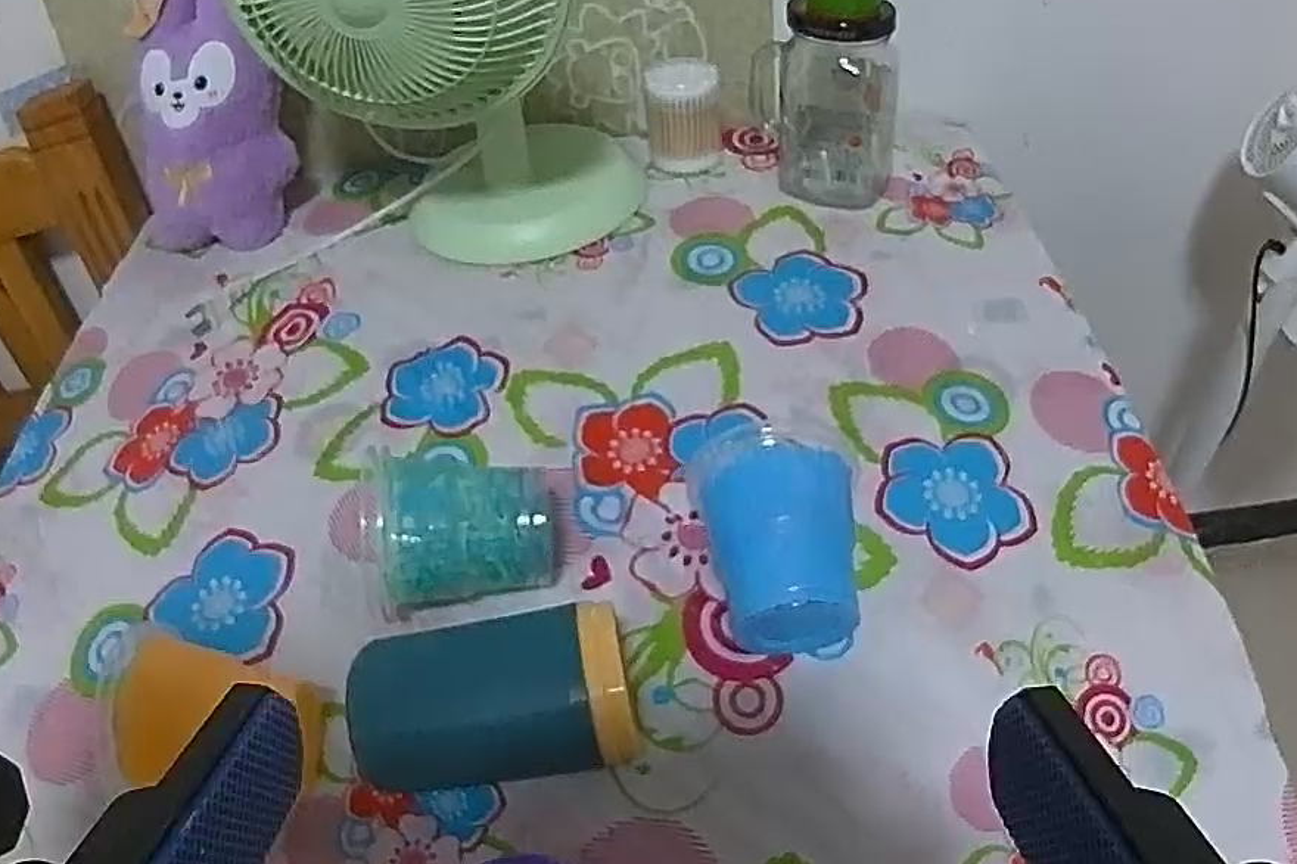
teal glitter cup in frame = Yes
the light blue cup grip opening = 6 cm
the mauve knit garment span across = Not visible
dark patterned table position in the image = Not found
